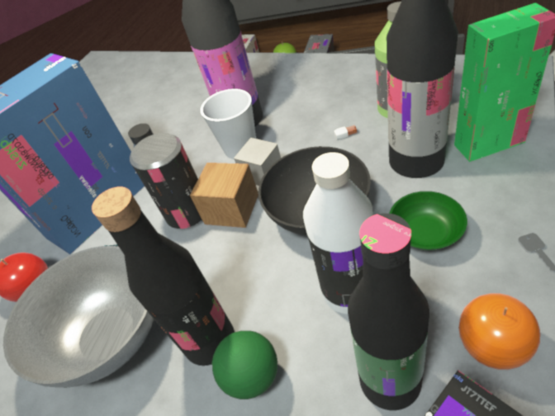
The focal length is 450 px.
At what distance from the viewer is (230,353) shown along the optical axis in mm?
415

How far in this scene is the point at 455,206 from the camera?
0.526m

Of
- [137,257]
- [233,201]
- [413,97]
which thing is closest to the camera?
[137,257]

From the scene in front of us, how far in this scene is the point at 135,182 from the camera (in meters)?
0.683

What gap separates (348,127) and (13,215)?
21.38 inches

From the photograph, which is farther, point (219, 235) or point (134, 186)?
point (134, 186)

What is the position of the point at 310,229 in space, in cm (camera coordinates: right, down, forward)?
(2.9, 2.0, 40.1)

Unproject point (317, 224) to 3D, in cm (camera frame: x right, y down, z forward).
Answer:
(3.5, 1.5, 39.2)

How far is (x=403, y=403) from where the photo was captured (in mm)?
400

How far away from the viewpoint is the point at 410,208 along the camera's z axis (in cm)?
55.1

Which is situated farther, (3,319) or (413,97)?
(3,319)

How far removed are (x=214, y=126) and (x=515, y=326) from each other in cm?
45.5

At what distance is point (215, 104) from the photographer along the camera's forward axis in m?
0.684

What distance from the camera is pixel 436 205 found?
1.786ft

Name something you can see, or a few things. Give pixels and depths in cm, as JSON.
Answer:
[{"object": "block", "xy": [258, 157], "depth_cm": 62.1}, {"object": "plug", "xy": [344, 132], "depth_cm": 67.3}, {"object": "bowl", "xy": [76, 321], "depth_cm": 54.5}]

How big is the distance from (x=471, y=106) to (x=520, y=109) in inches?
2.63

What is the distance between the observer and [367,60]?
0.812 metres

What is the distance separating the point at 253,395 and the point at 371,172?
340 mm
